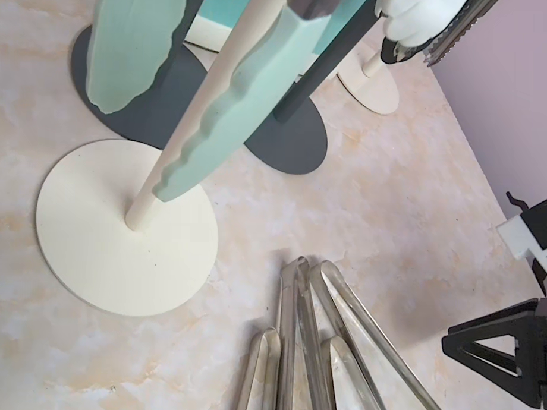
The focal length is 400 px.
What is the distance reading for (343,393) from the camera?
35.3cm

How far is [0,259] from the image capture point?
241 mm

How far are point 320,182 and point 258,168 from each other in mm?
84

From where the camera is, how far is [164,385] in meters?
0.267

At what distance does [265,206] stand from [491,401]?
0.344 meters

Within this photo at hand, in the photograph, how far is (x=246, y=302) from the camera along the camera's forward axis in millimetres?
333

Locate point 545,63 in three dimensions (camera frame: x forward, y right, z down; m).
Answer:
(0.726, 0.467, -0.227)

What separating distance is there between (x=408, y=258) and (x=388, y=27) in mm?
386

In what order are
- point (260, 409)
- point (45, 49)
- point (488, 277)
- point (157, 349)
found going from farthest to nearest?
point (488, 277) → point (45, 49) → point (260, 409) → point (157, 349)

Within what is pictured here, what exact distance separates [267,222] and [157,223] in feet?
0.373

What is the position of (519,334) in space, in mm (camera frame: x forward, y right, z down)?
(319, 191, 96)

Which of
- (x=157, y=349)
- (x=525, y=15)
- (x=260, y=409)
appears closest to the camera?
(x=157, y=349)

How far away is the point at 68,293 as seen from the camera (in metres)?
0.256

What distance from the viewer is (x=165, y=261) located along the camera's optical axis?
30.3 cm

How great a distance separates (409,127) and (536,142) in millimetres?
273

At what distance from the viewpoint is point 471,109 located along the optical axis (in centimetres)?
82.0

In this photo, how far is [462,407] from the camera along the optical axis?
1.427ft

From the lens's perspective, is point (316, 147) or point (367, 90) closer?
point (316, 147)

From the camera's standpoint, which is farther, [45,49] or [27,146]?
[45,49]

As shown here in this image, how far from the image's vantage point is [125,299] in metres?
0.273

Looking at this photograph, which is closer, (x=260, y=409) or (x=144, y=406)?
(x=144, y=406)

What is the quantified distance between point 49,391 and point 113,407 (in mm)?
39

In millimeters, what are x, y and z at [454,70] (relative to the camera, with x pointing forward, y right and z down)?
(841, 363, -253)
